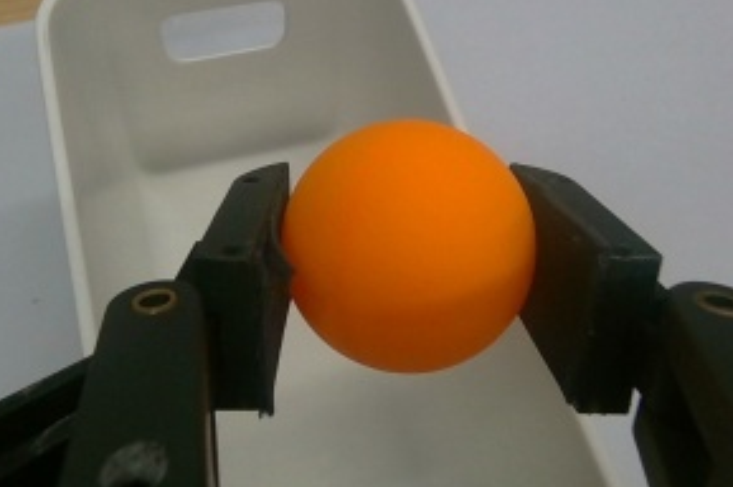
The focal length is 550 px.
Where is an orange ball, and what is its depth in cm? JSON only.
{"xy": [407, 221], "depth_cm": 8.5}
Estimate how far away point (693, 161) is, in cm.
26.2
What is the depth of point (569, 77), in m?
0.28
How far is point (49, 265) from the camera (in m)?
0.22
